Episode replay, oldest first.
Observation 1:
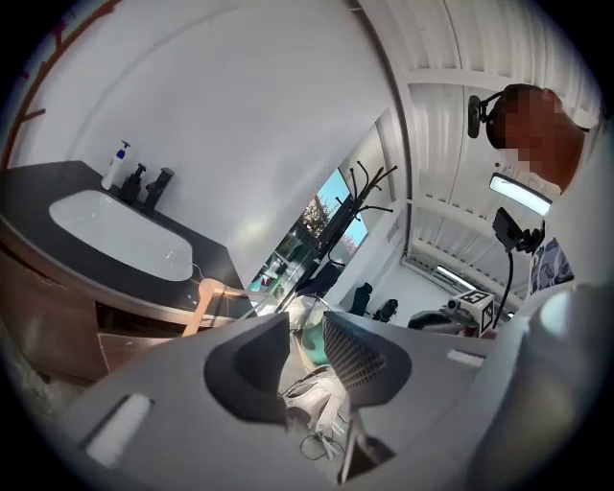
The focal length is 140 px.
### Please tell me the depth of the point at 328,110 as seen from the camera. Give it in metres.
0.687 meters

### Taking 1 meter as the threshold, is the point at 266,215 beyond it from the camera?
no

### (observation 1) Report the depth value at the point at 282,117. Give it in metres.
0.577 meters

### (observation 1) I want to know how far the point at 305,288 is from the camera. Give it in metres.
0.775 meters

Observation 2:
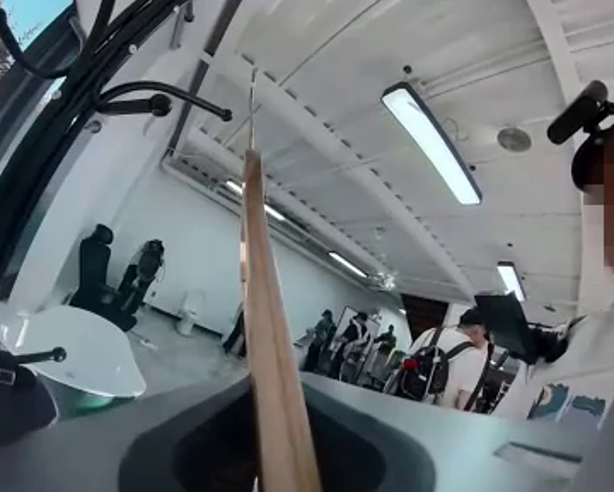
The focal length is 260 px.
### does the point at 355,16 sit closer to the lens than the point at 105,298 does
yes

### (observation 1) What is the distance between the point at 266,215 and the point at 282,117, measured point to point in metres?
0.511 meters

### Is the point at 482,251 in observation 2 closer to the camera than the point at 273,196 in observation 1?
no

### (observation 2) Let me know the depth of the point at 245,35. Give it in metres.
1.511 meters

